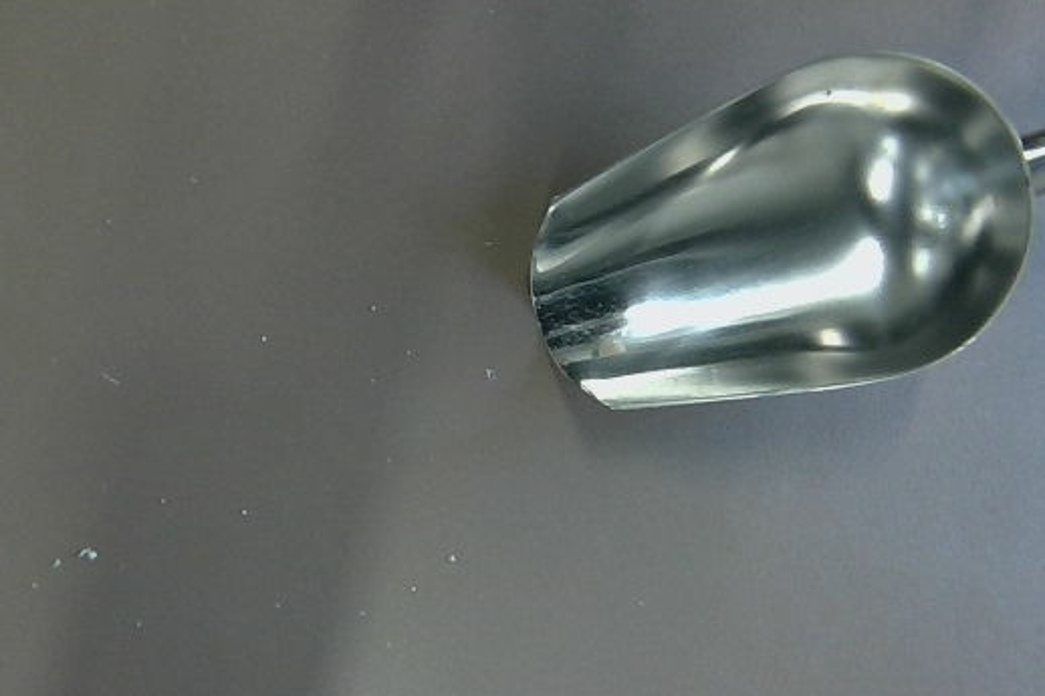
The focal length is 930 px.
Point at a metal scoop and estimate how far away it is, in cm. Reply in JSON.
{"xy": [783, 237], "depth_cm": 29.1}
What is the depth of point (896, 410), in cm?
31.9
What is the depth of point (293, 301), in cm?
31.0
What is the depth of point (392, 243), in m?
0.312
